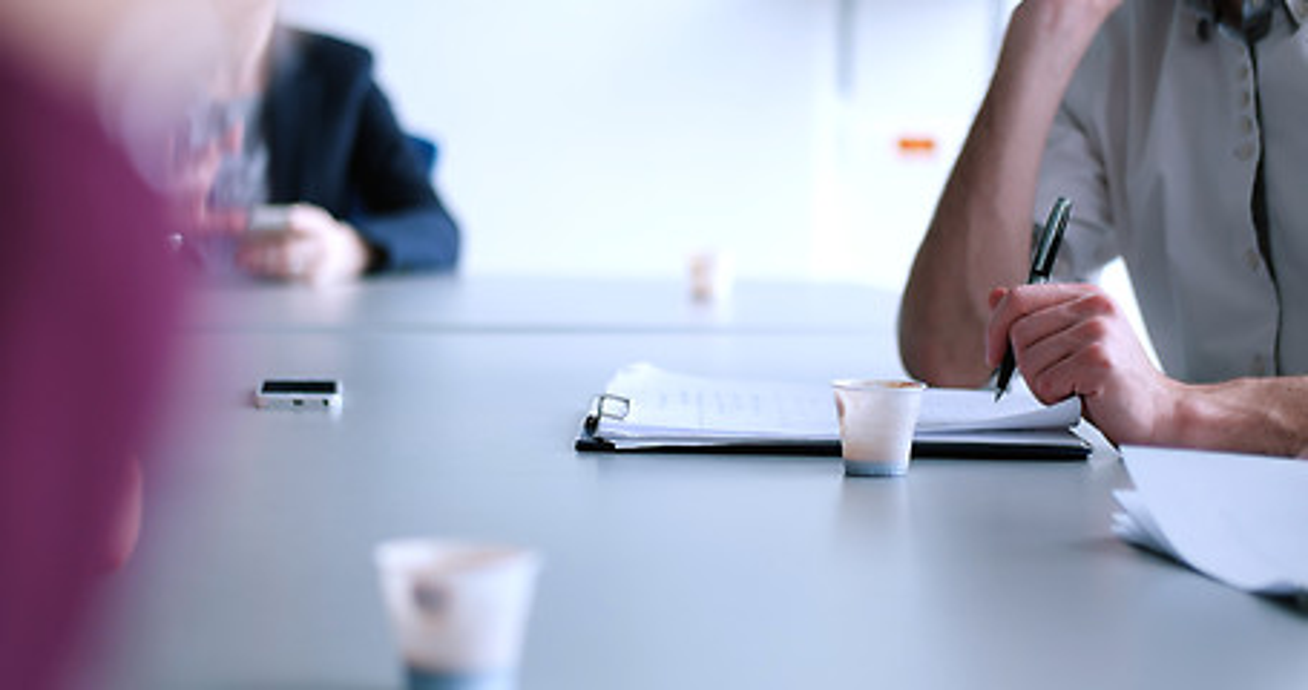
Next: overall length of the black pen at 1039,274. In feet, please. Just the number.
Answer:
0.5
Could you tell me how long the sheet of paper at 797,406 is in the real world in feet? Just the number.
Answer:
1.0
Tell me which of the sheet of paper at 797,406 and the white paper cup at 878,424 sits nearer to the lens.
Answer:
white paper cup
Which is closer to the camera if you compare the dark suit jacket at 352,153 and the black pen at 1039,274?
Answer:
black pen
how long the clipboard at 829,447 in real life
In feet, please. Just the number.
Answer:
1.0
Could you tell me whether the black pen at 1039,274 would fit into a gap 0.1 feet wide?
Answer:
Yes
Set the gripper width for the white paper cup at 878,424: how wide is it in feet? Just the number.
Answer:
0.2
